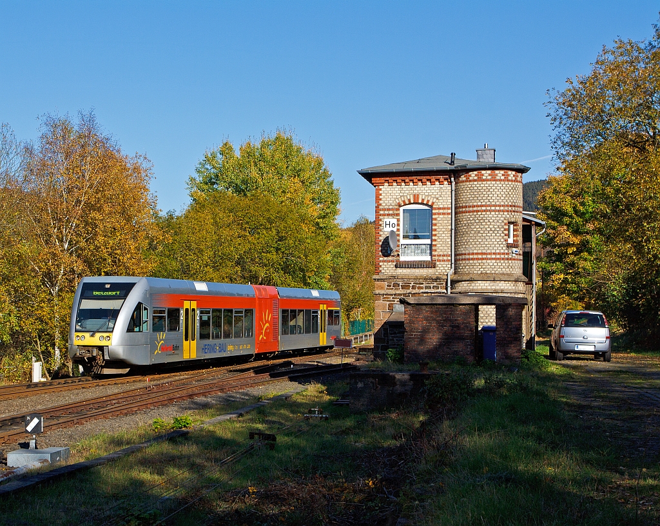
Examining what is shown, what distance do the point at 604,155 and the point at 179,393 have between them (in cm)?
2016

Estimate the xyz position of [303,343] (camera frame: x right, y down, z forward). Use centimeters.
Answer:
(-115, 355, 2959)

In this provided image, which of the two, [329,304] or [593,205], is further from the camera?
[593,205]

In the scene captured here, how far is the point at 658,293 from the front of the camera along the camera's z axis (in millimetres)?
28766

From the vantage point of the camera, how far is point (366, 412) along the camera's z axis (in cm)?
1359

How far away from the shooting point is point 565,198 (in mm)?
42188

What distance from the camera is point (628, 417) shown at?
9984 millimetres

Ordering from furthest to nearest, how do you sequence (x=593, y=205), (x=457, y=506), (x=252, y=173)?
(x=252, y=173)
(x=593, y=205)
(x=457, y=506)

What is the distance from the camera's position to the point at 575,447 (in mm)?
7391

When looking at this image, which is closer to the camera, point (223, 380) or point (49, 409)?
point (49, 409)

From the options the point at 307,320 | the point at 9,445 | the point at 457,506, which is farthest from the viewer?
the point at 307,320

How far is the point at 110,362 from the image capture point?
1945cm

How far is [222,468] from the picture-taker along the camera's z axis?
864 centimetres

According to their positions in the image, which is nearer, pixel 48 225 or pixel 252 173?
pixel 48 225

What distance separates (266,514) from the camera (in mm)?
6805

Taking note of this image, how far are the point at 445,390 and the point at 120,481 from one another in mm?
6409

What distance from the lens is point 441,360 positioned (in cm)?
1555

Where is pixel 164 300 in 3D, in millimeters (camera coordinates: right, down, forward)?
(-5023, 1141, 20406)

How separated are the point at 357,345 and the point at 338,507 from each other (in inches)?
1474

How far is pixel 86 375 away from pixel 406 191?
43.1 feet

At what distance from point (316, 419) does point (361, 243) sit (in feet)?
193

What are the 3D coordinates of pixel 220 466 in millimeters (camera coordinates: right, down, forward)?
(-1424, 2651, 8789)

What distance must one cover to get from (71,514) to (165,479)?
1468 millimetres
